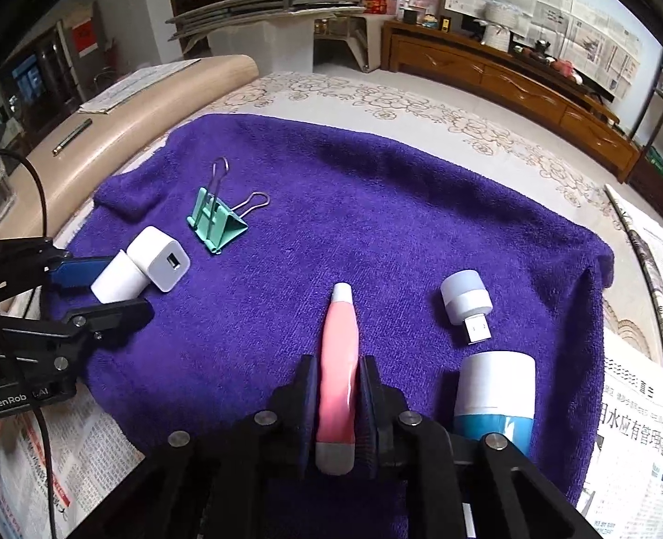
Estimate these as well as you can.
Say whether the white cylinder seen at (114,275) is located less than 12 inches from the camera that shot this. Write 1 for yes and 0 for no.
1

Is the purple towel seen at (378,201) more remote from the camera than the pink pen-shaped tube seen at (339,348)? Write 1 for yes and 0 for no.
1

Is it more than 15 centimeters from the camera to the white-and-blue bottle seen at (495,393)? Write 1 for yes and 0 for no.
0

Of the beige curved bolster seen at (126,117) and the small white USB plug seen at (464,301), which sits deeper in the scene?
beige curved bolster

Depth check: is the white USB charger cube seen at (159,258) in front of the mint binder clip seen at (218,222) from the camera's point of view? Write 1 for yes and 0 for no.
1

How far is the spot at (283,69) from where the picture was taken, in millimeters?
1169

